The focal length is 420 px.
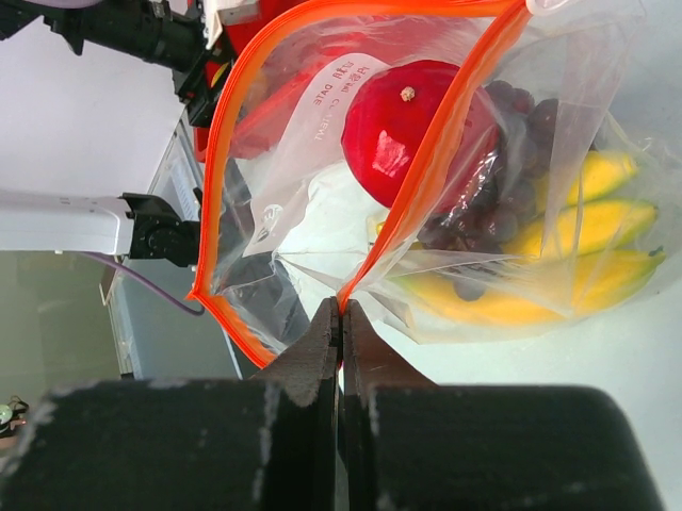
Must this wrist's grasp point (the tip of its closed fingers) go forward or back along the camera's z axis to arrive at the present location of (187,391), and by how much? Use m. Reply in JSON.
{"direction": "back", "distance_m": 0.113}

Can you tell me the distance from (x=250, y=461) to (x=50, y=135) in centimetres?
84.8

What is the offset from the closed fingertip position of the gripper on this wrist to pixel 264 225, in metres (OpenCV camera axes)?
(-0.042, -0.032, 0.071)

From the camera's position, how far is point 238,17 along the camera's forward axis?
0.42 m

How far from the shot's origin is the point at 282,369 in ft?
0.29

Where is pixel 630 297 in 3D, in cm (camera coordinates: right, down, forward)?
(17.9, 2.7, 27.1)

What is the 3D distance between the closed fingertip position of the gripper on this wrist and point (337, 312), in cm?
1.8

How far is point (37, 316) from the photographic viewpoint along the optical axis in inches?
66.76

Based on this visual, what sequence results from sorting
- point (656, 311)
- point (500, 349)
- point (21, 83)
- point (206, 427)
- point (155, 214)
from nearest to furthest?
point (206, 427), point (656, 311), point (500, 349), point (155, 214), point (21, 83)

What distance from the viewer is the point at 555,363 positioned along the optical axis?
301 mm

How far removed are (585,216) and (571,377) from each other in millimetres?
119

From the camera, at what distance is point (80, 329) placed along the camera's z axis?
1.81 m

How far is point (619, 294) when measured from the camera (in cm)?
24.9

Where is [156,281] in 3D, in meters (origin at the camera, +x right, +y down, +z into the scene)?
(-0.366, 0.050, 0.809)

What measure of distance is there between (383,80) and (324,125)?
0.03 m

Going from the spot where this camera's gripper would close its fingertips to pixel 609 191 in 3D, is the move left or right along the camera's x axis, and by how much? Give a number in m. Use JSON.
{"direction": "right", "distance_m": 0.152}

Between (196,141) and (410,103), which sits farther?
(196,141)

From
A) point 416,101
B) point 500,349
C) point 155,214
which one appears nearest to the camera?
point 416,101

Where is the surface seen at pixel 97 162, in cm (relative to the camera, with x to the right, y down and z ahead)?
(-45.8, -16.9, 77.2)

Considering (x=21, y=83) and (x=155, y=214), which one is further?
(x=21, y=83)

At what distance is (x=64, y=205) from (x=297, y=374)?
494mm

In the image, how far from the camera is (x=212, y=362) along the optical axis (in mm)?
644

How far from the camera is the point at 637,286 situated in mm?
250

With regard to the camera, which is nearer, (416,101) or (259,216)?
(416,101)

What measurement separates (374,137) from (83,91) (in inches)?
26.44

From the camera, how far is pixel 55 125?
0.69m

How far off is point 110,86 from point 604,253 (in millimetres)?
736
